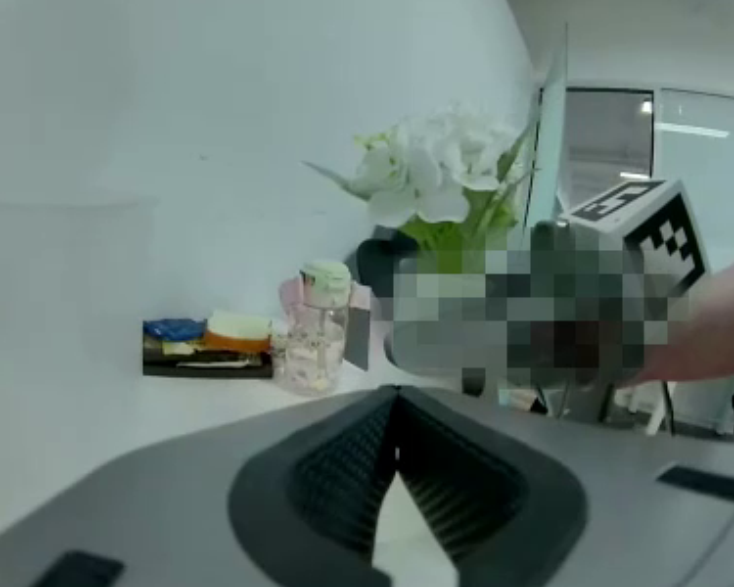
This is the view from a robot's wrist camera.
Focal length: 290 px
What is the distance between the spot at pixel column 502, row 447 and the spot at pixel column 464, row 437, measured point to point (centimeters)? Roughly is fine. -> About 1 cm apart.
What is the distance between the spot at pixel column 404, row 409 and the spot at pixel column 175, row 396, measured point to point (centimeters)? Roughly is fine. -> About 36 cm apart.
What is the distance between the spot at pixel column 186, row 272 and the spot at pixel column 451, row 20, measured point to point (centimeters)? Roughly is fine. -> About 119 cm apart.
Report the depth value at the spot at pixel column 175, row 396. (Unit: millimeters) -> 340 mm, roughly.
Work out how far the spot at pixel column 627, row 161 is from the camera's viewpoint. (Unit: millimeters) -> Its depth is about 1524 mm.
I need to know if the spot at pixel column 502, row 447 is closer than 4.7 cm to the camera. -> No
